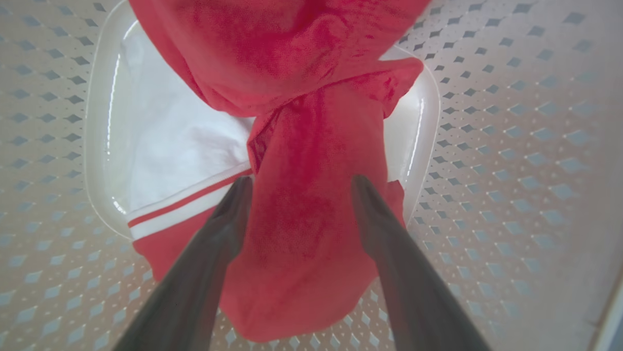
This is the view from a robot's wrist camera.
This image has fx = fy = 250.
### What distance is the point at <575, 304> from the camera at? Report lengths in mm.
109 mm.

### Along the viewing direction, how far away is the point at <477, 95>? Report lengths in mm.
164 mm.

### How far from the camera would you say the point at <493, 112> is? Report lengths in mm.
156 mm.

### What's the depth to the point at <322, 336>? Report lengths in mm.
161 mm.

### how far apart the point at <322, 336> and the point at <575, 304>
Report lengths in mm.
131 mm.

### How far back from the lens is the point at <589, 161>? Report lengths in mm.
113 mm.

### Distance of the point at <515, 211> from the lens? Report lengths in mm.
141 mm.

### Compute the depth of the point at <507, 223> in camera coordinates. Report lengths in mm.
144 mm.

